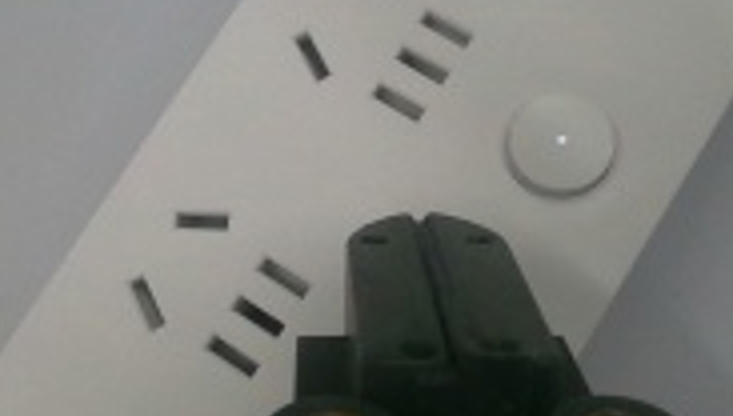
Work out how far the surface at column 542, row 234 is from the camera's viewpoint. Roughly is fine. 118 mm
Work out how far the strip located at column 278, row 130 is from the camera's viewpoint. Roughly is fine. 123 mm
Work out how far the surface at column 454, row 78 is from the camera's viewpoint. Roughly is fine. 123 mm
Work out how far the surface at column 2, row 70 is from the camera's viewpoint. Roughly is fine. 161 mm
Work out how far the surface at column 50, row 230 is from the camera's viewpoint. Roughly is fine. 154 mm
